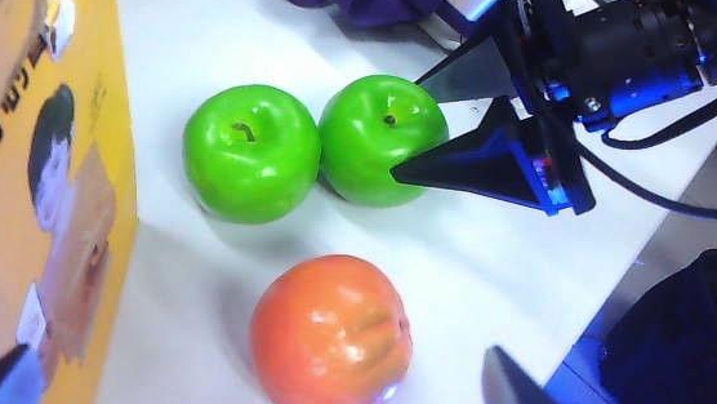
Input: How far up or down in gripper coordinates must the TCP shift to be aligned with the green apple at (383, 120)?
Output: 9.0 cm down
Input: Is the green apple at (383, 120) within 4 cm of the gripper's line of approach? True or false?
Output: false
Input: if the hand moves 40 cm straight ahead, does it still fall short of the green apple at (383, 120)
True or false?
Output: false
